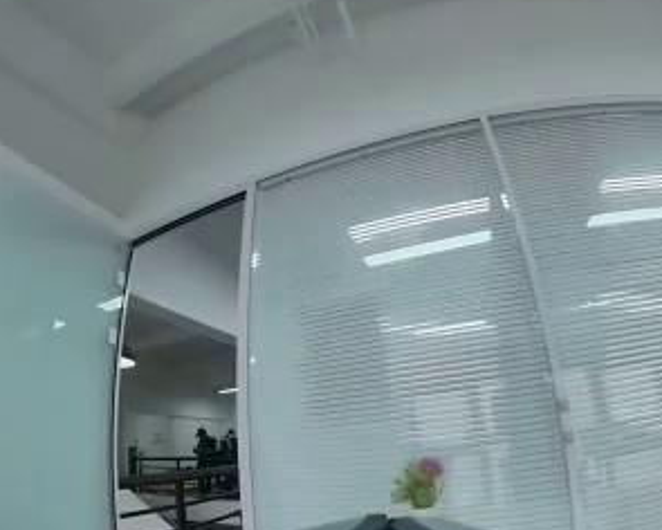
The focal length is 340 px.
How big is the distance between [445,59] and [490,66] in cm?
25.0

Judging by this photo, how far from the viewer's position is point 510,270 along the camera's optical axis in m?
1.09

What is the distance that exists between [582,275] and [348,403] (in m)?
0.93

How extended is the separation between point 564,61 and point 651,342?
1.49 m

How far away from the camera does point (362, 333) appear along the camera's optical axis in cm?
119.5

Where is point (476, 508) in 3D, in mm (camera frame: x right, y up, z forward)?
(427, -720, 773)

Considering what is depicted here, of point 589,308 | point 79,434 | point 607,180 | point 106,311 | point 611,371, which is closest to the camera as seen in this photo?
point 611,371

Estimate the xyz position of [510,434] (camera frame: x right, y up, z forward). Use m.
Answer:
(0.544, -0.500, 0.842)

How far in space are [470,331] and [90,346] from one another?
1.86 m

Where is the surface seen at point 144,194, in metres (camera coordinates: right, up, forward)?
(-1.229, 0.505, 2.241)

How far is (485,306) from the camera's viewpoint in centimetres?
106.6

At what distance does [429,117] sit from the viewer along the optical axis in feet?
5.08

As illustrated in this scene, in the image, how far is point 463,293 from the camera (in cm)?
112.0

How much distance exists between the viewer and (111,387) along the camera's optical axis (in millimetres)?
1660

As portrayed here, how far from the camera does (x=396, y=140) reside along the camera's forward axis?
61.25 inches

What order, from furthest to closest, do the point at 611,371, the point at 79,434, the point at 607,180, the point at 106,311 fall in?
1. the point at 106,311
2. the point at 79,434
3. the point at 607,180
4. the point at 611,371

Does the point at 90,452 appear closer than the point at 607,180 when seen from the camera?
No

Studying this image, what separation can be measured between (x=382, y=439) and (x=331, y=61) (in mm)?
2155

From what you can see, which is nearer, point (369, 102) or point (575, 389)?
point (575, 389)

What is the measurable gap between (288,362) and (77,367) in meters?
1.19

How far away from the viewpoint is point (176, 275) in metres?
2.40

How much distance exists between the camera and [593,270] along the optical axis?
37.87 inches

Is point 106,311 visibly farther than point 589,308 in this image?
Yes
